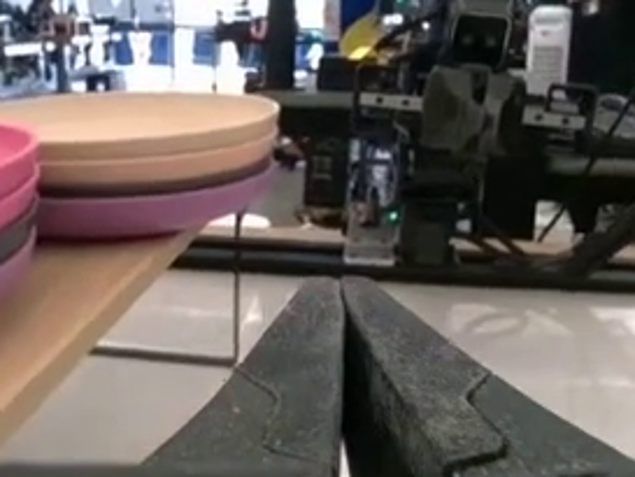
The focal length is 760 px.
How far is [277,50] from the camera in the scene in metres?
1.127

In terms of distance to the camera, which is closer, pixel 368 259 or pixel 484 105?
pixel 484 105

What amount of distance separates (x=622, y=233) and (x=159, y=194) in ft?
1.738

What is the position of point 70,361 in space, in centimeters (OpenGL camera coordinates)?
(-8.5, -4.2, -25.6)

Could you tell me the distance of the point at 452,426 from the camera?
6.5cm

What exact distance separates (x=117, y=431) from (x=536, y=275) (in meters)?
0.439

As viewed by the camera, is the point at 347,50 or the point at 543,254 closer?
the point at 543,254

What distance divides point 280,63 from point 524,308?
595mm

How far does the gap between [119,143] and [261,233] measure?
522mm

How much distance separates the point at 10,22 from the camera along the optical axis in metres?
4.440

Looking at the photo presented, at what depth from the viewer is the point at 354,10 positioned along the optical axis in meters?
1.217

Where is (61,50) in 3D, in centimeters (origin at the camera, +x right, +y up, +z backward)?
(-156.9, 115.4, -445.7)

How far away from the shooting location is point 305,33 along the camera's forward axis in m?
1.248

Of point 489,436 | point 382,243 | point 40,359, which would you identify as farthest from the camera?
point 382,243

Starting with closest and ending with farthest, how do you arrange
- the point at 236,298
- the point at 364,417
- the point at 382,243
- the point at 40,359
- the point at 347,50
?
1. the point at 364,417
2. the point at 40,359
3. the point at 236,298
4. the point at 382,243
5. the point at 347,50

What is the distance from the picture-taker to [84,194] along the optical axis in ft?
1.102

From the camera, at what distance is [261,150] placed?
1.283 feet

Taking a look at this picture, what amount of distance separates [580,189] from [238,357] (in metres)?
0.636

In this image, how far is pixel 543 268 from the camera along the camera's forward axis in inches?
29.44

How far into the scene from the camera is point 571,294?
0.729 meters

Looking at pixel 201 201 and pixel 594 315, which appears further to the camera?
pixel 594 315

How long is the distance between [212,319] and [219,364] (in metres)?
0.084

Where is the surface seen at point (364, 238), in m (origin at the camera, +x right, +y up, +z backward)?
(0.048, 0.001, -0.813)
